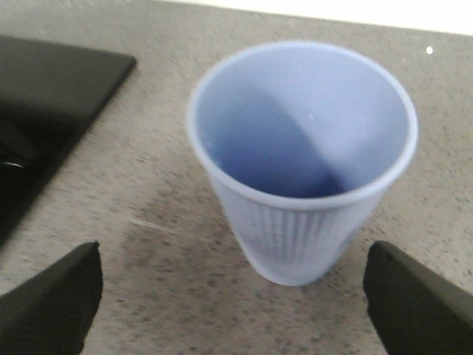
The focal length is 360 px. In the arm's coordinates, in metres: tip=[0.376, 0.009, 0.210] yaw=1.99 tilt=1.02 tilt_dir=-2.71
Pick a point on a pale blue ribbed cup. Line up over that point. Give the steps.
Pale blue ribbed cup: pixel (303, 127)
Spot straight below the gripper: (247, 340)
Gap right in the image: about 0.031 m
Gap up in the image: about 0.078 m
Image right, in the arm's axes = (cos(yaw), sin(yaw)) = (cos(1.99), sin(1.99)) = (-0.407, 0.913)
Image up, in the arm's axes = (-sin(yaw), cos(yaw)) = (-0.913, -0.407)
Move = gap right * image right + gap up * image up = 0.031 * (-0.407, 0.913) + 0.078 * (-0.913, -0.407) = (-0.084, -0.003) m
Goal = tip + move = (0.376, 0.009) + (-0.084, -0.003) = (0.292, 0.006) m
Distance to move = sqrt((-0.084)^2 + (-0.003)^2) = 0.084 m
Lined up before moving (within 0.02 m)? 0.084 >= 0.02, so no
